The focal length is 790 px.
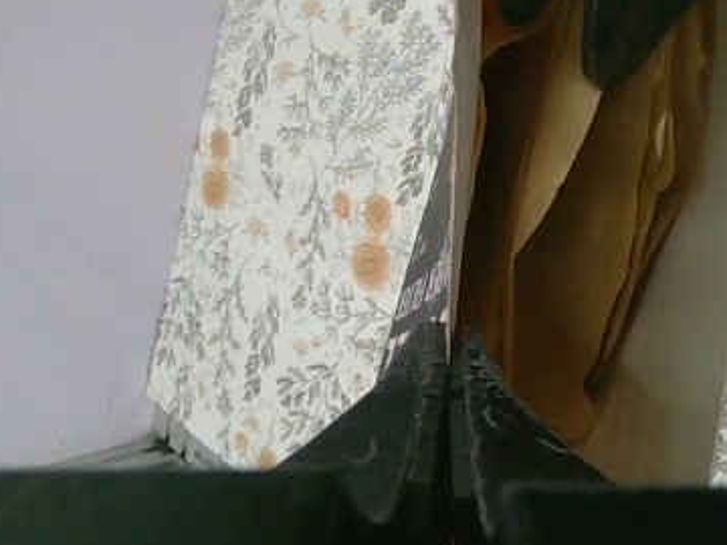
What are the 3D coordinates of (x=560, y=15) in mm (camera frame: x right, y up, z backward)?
(41, 53, -158)

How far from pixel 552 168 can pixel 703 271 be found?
0.039 meters

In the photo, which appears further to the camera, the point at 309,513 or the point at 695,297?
the point at 695,297

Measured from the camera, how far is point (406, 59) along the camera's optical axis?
58.4cm

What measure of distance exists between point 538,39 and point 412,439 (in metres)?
0.104

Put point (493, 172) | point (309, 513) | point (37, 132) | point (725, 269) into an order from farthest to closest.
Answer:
1. point (37, 132)
2. point (493, 172)
3. point (725, 269)
4. point (309, 513)

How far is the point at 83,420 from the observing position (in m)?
0.803

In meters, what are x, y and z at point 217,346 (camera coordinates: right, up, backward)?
(-0.134, -0.068, -0.758)

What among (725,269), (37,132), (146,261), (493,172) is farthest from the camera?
(146,261)

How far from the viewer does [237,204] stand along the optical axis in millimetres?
726

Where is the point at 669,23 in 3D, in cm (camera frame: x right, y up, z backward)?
(5.3, 4.4, -13.0)

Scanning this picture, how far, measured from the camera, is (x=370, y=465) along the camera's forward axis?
3.28 inches

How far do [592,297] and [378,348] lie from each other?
1.480 ft

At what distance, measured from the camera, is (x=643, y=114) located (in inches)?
6.30

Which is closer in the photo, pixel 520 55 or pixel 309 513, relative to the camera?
pixel 309 513

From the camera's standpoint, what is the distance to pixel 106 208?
0.724 meters

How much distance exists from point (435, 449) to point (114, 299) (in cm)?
72.1

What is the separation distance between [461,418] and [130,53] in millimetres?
649

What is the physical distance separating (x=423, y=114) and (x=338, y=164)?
3.67 inches

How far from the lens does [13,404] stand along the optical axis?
738mm

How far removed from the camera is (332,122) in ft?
2.100

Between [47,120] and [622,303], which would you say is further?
[47,120]

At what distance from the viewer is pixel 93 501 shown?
0.035 m
